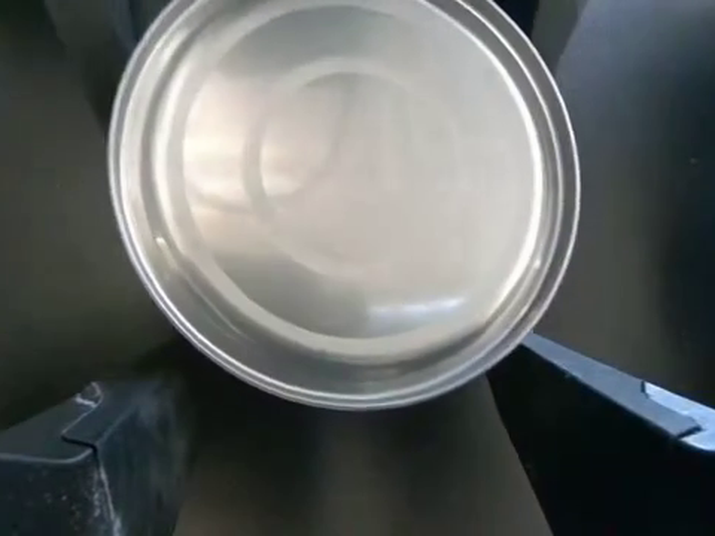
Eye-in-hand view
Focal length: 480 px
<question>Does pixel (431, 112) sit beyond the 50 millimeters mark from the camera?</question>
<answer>yes</answer>
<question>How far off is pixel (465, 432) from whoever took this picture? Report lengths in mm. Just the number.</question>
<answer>118</answer>
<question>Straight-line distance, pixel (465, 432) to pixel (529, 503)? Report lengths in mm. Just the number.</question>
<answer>24</answer>
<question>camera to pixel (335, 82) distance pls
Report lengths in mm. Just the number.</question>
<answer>91</answer>
